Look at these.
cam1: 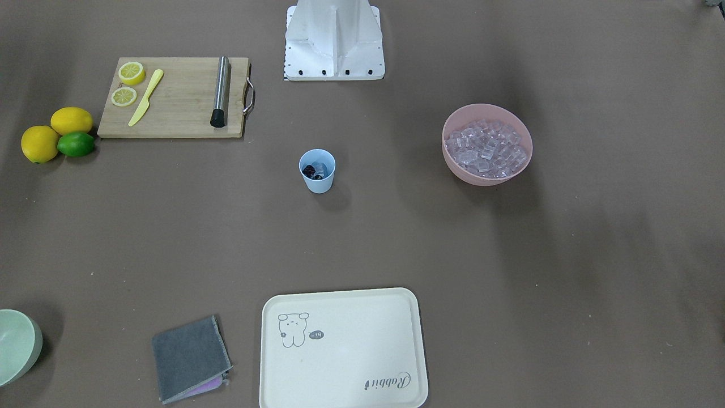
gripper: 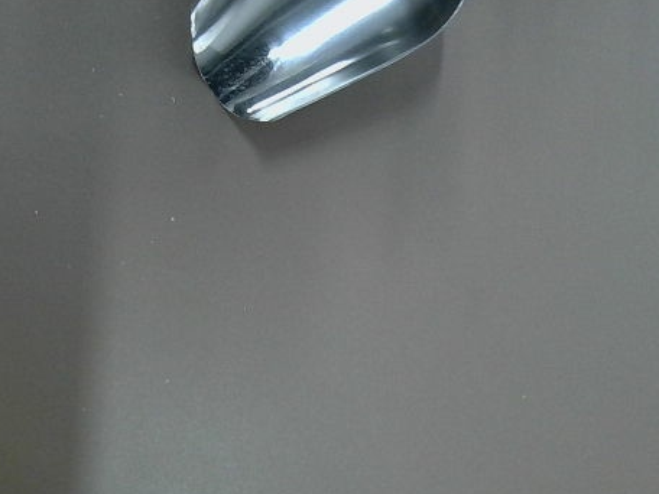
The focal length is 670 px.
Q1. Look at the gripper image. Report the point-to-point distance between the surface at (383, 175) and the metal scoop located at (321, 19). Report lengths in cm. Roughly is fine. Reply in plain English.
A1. About 9 centimeters.

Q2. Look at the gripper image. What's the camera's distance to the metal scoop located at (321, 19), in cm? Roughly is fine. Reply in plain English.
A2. 34 centimeters.

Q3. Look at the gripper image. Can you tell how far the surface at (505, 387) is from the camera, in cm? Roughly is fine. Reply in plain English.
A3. 38 centimeters or so.

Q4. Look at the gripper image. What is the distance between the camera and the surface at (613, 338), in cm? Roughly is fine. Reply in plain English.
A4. That's 39 centimeters.

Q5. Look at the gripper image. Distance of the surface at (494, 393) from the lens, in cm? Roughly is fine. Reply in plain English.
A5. Close to 38 centimeters.

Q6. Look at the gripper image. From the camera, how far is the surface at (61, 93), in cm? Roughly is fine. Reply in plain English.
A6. 34 centimeters from the camera.

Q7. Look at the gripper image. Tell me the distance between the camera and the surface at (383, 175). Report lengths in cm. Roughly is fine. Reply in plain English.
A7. Its depth is about 37 centimeters.

